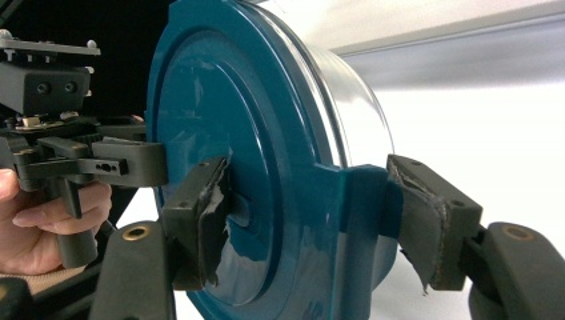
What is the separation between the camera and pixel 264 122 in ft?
0.259

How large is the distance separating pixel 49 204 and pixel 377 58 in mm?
277

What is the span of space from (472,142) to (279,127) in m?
0.147

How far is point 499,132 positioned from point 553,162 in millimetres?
29

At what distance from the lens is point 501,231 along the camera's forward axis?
61mm

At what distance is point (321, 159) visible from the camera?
2.64 inches

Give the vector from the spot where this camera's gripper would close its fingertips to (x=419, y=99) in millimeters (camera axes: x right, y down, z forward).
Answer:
(90, -50, 95)

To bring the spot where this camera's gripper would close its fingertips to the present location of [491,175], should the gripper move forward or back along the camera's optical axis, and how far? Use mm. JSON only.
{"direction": "forward", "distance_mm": 43}

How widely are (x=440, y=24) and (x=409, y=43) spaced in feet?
0.091

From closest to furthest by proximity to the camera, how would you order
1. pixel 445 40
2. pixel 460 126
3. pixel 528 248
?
pixel 528 248 < pixel 460 126 < pixel 445 40

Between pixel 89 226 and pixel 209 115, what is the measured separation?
0.560 ft

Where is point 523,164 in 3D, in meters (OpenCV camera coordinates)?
(0.124, 0.003, 0.148)

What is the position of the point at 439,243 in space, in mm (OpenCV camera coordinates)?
(36, 19, 65)

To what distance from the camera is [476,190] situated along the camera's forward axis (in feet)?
0.512

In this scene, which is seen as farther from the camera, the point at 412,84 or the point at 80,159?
the point at 412,84

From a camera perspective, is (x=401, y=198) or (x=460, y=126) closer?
(x=401, y=198)

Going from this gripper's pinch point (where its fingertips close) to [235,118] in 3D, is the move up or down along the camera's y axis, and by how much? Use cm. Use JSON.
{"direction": "up", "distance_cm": 2.0}

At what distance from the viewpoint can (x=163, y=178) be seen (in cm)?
16.3

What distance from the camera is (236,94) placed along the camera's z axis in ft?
0.286

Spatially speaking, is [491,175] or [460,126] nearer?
[491,175]

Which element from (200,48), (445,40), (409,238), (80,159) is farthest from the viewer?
(445,40)

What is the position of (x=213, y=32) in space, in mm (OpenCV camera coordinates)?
(-23, -43, 98)

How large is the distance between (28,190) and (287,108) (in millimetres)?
161

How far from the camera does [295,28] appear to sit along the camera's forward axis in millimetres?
365

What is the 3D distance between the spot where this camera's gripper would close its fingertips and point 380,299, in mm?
99

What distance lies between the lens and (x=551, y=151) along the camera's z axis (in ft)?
0.468

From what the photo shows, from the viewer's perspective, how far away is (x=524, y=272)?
0.050 m
